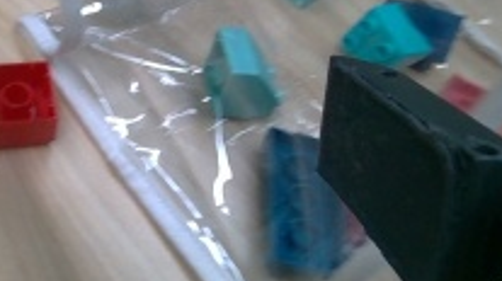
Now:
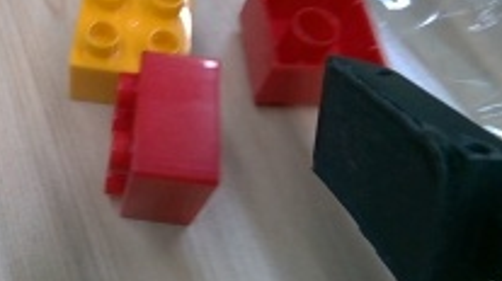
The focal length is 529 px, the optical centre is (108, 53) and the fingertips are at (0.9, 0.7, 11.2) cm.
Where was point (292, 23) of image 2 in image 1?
[0, 94]
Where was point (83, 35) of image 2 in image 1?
out of view
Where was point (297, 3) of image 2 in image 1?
[5, 80]
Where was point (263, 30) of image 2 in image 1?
out of view
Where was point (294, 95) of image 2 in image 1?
[9, 141]
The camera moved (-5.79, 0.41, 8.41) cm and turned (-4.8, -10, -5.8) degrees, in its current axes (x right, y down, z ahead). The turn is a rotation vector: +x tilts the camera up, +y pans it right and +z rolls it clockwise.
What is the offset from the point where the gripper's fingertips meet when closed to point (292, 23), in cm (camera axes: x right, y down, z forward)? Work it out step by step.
In image 1: (0, 94)
Lens distortion: small
With the camera's turn undone = (0, 94) rotated by (4.8, 10, 5.8) degrees = (93, 43)
Shift in x = 93 − 292 = -199 px
Pixels from centre = 93 − 108 = -15 px
Depth = (focal length × move right − pixels from centre × move ahead) ÷ shift = (529 × (-5.79) − (-15) × 8.41) ÷ (-199) = (-3062.91 − (-126.15)) ÷ (-199) = -2936.76 ÷ (-199) = 14.8 cm
Right of the camera = (x − centre x) × depth ÷ focal length = (292 − 108) × 14.8 ÷ 529 = 5.1 cm
Down from the camera = (y − centre y) × depth ÷ focal length = (23 − 53) × 14.8 ÷ 529 = -0.8 cm
From the fingertips = (right, down, depth) − fingertips = (5.1, -0.8, 14.8) − (0.9, 0.7, 11.2) = (4.2, -1.5, 3.6) cm
Between the fingers? no
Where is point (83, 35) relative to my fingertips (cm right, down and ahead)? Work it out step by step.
In image 1: out of view, so can't triangulate
Depth ≈ 14.0 cm
Right of the camera = (x − centre x) × depth ÷ focal length = (83 − 108) × 14.0 ÷ 529 = -0.7 cm
Down from the camera = (y − centre y) × depth ÷ focal length = (35 − 53) × 14.0 ÷ 529 = -0.5 cm
From the fingertips = (right, down, depth) − fingertips = (-0.7, -0.5, 14.0) − (0.9, 0.7, 11.2) = (-1.6, -1.2, 2.8) cm
Between the fingers? no
